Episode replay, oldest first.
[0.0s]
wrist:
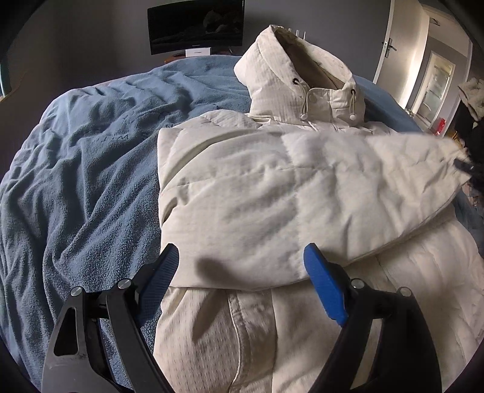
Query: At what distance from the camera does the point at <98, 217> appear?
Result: 185 millimeters.
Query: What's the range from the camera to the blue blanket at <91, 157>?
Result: 229 millimeters.
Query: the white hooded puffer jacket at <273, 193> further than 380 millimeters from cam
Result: No.
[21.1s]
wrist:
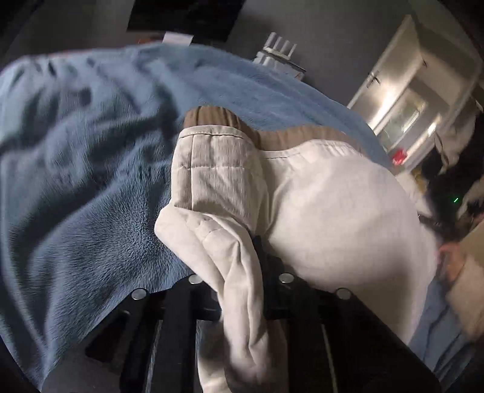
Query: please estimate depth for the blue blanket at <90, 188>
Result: 126 millimeters.
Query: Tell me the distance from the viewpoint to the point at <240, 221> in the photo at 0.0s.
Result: 144 millimeters.
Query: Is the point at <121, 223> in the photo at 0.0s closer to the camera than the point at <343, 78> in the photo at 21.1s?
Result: Yes.
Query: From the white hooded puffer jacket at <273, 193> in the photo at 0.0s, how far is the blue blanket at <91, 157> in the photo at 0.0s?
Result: 294 millimeters.
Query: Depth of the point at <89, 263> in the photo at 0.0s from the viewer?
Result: 144 millimeters.
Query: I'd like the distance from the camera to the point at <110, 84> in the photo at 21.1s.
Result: 192 millimeters.
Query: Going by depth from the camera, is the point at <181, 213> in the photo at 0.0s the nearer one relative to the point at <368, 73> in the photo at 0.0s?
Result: Yes.
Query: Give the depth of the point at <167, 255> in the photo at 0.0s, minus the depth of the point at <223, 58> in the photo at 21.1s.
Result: -264 millimeters.
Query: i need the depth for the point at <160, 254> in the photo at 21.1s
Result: 128 millimeters.
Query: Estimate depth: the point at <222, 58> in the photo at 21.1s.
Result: 359 millimeters.
